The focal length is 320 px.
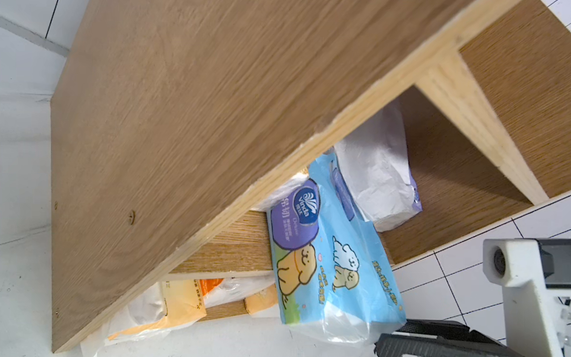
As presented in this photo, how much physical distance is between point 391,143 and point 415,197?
0.058 metres

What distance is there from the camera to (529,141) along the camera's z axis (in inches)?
13.43

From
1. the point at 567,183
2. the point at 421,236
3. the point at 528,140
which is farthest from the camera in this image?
the point at 421,236

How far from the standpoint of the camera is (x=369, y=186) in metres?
0.289

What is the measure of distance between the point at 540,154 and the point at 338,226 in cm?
22.5

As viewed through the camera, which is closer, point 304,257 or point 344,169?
point 304,257

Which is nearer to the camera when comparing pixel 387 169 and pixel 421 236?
pixel 387 169

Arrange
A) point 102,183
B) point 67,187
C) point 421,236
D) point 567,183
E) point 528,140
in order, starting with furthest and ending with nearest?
point 421,236 > point 528,140 > point 567,183 > point 67,187 > point 102,183

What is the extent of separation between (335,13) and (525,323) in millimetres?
212

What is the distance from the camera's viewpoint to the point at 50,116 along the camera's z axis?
0.330 m

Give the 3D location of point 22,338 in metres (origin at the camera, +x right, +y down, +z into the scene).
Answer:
(-0.209, 0.119, 0.218)

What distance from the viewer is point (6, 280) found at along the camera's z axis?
22.9 cm

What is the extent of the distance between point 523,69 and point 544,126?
60 millimetres

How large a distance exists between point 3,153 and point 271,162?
1.037 ft

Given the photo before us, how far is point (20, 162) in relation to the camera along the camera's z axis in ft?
0.926

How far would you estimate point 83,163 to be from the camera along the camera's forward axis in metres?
0.236

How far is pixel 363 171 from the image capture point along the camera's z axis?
0.965 feet

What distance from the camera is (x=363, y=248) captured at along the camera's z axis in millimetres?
248

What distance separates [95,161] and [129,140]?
5.6 cm

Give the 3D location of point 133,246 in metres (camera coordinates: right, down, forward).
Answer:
(-0.083, 0.035, 0.162)

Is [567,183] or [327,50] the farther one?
[567,183]

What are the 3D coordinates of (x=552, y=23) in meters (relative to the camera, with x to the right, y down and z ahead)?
(0.247, -0.136, 0.351)

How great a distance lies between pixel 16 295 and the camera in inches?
9.02
